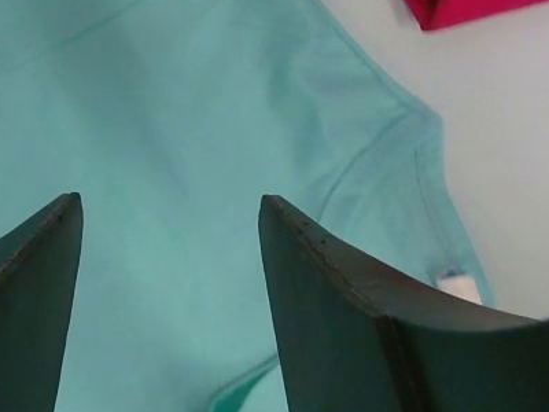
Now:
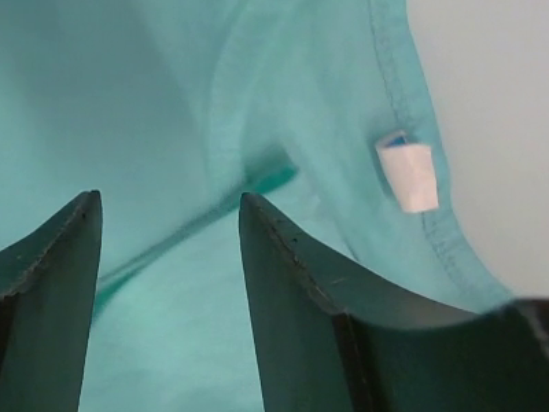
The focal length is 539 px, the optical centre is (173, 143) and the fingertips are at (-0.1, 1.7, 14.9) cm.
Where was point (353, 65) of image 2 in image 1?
[412, 223]
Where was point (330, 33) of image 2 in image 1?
[394, 203]
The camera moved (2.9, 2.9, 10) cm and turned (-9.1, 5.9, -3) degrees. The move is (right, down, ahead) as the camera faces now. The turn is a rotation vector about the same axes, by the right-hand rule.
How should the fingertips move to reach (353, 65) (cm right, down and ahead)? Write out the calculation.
Same point in image 1: (412, 223)
Lens distortion: small
Without the rotation = (412, 223) rotated by (9.1, -5.9, 3) degrees = (344, 146)
Parallax in y = 146 - 65 = 81 px
Pixels from centre = 146 - 143 = 3 px
Depth = (focal length × move down - pixels from centre × move ahead) / parallax = (539 × 2.9 - 3 × 10) / 81 = (1563.1 - 30) / 81 = 1533.1 / 81 = 18.9 cm
Right of the camera = (x - centre x) × depth / focal length = (353 - 173) × 18.9 / 539 = 6.3 cm
Down from the camera = (y - centre y) × depth / focal length = (65 - 143) × 18.9 / 539 = -2.7 cm
Offset = (right, down, depth) - fingertips = (6.3, -2.7, 18.9) - (-0.1, 1.7, 14.9) = (6.4, -4.4, 4.0) cm
Between the fingers? no
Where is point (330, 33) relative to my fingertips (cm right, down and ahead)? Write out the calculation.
Same point in image 1: (394, 203)
Lens distortion: small
Without the rotation = (394, 203) rotated by (9.1, -5.9, 3) degrees = (329, 126)
Parallax in y = 126 - 33 = 93 px
Pixels from centre = 126 - 143 = -17 px
Depth = (focal length × move down - pixels from centre × move ahead) / parallax = (539 × 2.9 - (-17) × 10) / 93 = (1563.1 - (-170)) / 93 = 1733.1 / 93 = 18.6 cm
Right of the camera = (x - centre x) × depth / focal length = (330 - 173) × 18.6 / 539 = 5.4 cm
Down from the camera = (y - centre y) × depth / focal length = (33 - 143) × 18.6 / 539 = -3.8 cm
Offset = (right, down, depth) - fingertips = (5.4, -3.8, 18.6) - (-0.1, 1.7, 14.9) = (5.5, -5.5, 3.7) cm
Between the fingers? no
